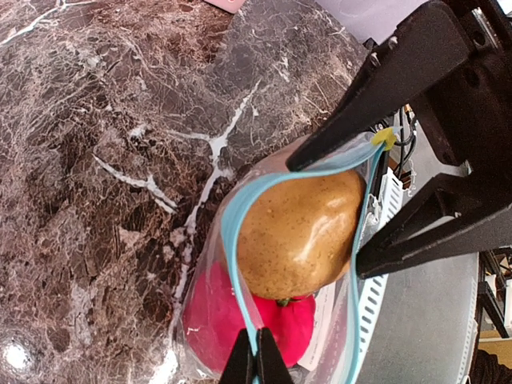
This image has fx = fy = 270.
What tool-frame translation puts the tip on the zipper at <231, 232>? Reply in plain English.

1.0 cm left, 2.7 cm up and 3.2 cm forward.

How far is the fingertip position from the bag at <198, 320>? Reply in plain English.

4.7 cm in a straight line.

